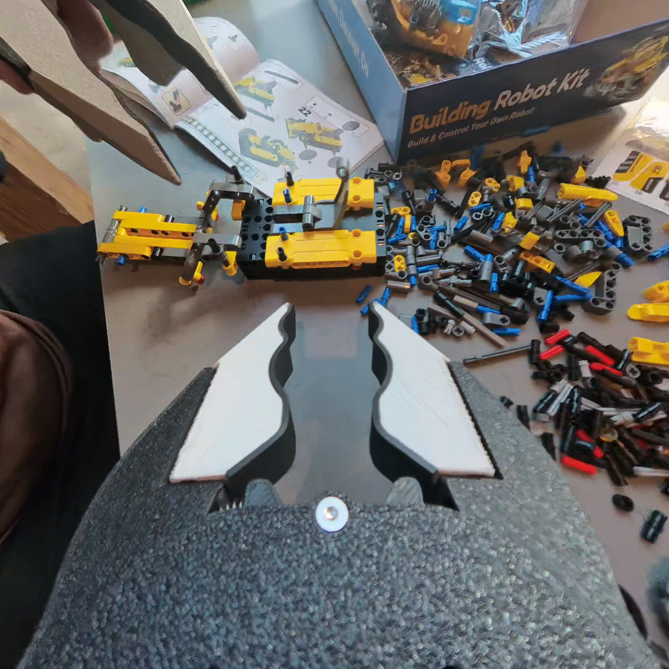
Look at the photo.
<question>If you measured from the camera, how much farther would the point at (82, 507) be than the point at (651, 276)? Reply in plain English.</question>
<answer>Estimated 6.3 cm.</answer>
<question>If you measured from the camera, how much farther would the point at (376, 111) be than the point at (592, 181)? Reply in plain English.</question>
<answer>Estimated 3.5 cm.</answer>
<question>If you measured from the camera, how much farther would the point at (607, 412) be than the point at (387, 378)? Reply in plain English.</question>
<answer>Estimated 6.9 cm.</answer>
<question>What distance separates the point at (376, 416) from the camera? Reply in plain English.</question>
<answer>Estimated at 7.6 cm.</answer>
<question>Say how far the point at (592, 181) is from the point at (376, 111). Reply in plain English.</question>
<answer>I'd say 19.0 cm.</answer>
